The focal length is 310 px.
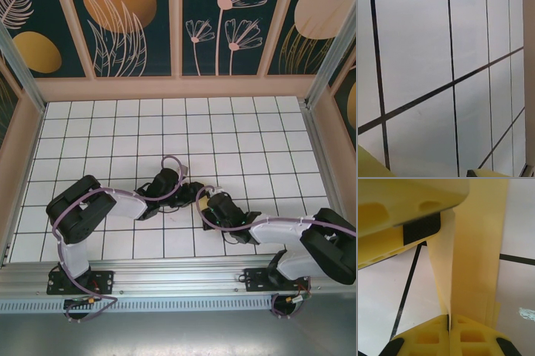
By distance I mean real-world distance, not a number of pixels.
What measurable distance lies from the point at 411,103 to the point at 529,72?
0.422 meters

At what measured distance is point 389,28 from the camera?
6.71 inches

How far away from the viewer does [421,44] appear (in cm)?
20.5

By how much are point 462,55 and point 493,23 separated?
0.104 meters

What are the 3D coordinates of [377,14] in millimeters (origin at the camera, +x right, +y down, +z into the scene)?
(-37, -40, 160)

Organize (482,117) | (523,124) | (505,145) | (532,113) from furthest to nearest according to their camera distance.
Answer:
(532,113), (523,124), (505,145), (482,117)

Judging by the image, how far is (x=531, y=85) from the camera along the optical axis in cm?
58.5

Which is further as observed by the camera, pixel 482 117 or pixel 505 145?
pixel 505 145

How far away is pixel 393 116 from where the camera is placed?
179 mm

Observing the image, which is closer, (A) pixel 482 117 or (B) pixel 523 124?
(A) pixel 482 117

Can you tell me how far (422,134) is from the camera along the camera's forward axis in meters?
0.212

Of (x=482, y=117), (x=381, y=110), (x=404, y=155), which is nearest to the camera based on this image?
(x=381, y=110)

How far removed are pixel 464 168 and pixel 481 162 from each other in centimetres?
4.9

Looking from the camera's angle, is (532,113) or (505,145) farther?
(532,113)

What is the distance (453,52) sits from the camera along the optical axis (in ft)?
0.839

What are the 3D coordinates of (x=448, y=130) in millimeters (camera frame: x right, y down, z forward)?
(1, 34, 253)

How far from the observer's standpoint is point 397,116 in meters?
0.182

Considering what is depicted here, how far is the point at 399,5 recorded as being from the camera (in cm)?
17.9

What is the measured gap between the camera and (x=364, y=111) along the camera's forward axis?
15.4 cm

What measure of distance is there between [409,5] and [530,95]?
1.450ft

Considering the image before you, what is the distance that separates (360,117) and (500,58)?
0.270m

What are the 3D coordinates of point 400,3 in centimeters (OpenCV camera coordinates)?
(-2.8, -5.1, 18.0)
